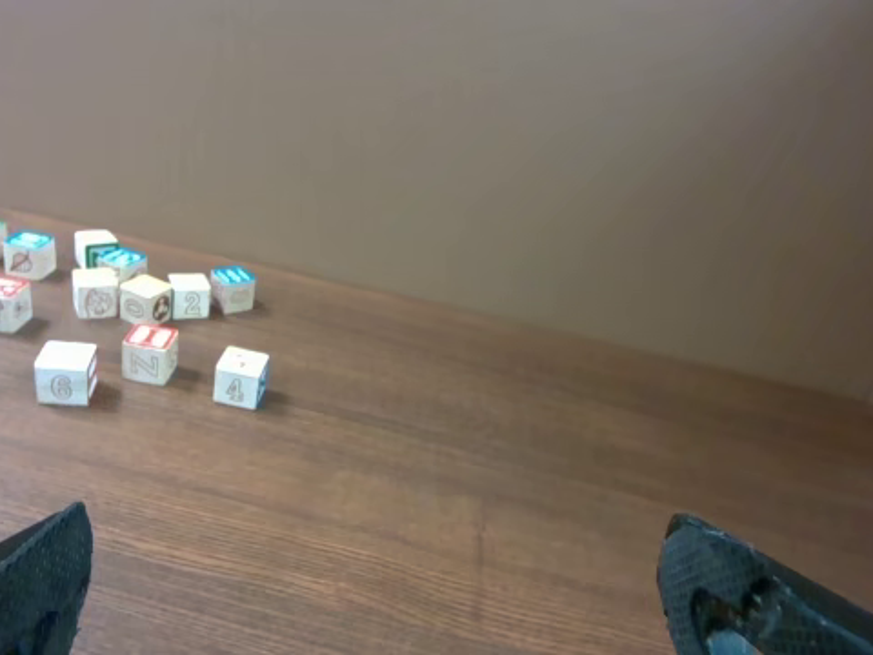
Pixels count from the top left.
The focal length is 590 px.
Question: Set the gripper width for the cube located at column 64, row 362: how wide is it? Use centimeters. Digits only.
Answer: 3.5

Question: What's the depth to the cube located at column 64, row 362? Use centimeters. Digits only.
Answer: 36.4

